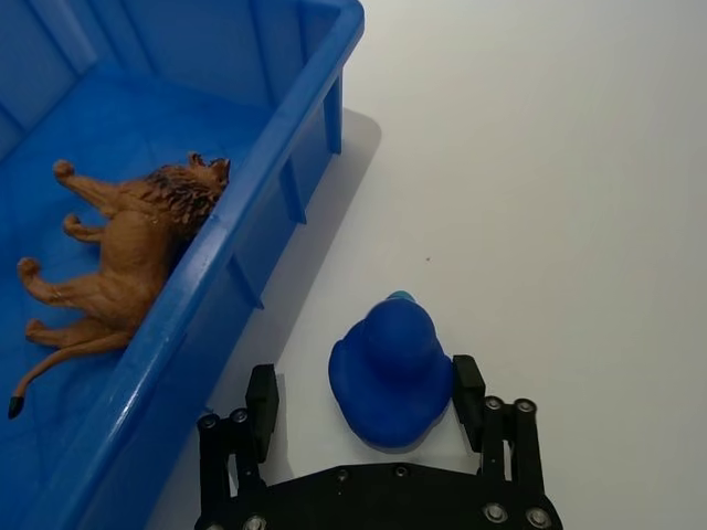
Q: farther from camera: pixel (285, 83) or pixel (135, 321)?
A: pixel (285, 83)
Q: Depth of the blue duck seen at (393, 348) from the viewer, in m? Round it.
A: 0.15
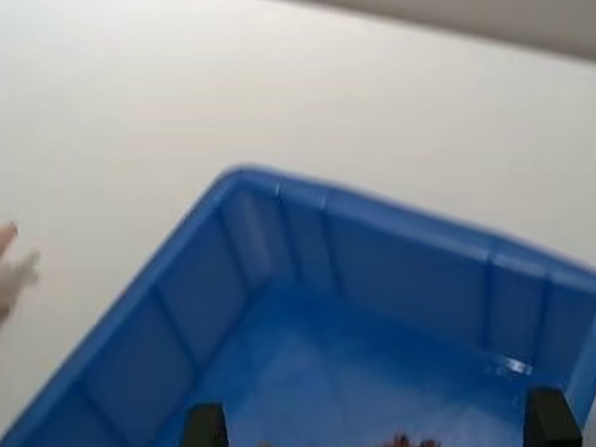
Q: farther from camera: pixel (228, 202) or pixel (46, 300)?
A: pixel (46, 300)
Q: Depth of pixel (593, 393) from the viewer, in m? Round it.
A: 0.24
